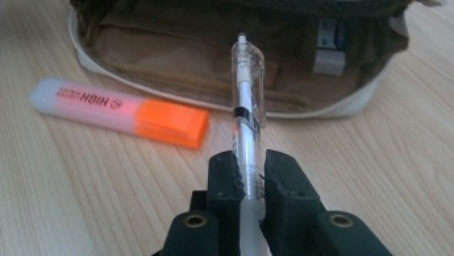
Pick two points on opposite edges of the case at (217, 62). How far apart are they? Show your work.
Real size: about 20.0 cm
Edge pixels: (79, 62), (390, 62)
Size in the image = 390 - 79 = 311 px
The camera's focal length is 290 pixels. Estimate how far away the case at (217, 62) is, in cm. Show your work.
Distance from the camera = focal length * real size / size in the image = 290 * 20.0 / 311 = 18.6 cm
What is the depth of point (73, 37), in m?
0.194
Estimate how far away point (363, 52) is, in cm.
18.0
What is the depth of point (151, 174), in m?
0.166
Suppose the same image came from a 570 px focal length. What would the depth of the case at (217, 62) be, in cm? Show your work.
Distance from the camera = focal length * real size / size in the image = 570 * 20.0 / 311 = 36.7 cm
